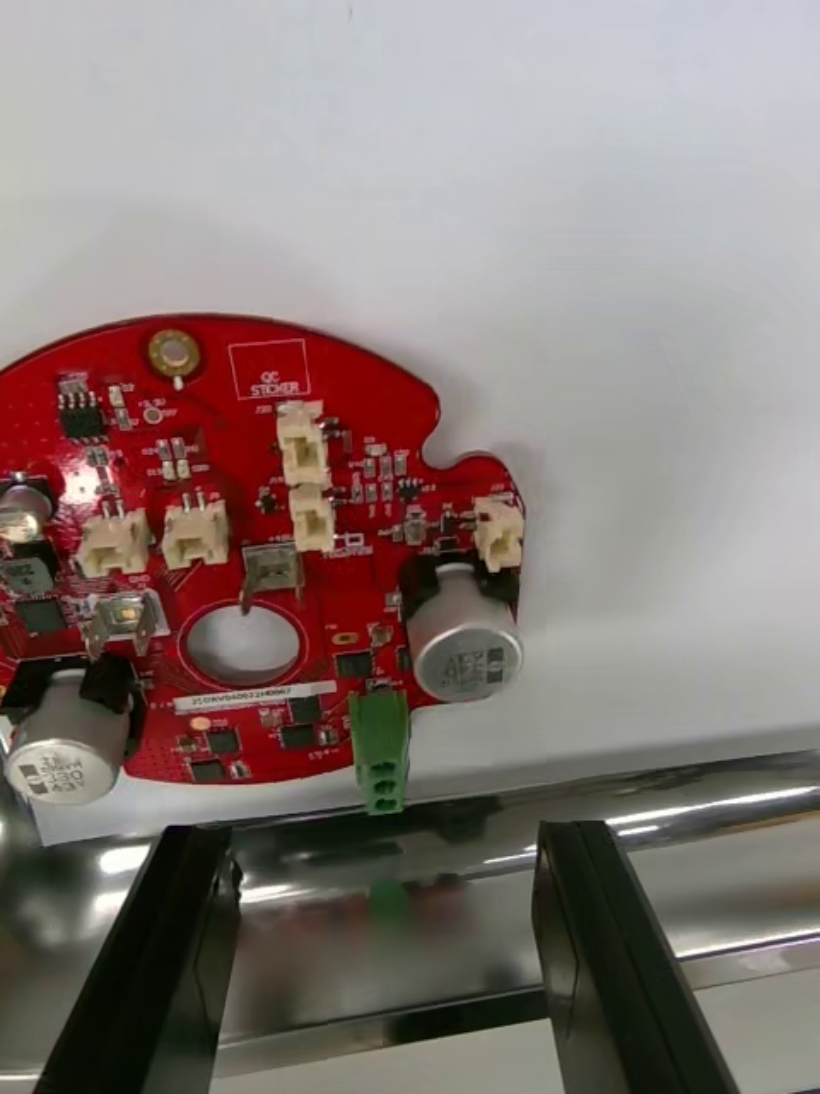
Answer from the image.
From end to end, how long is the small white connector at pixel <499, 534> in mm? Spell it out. Ten millimetres
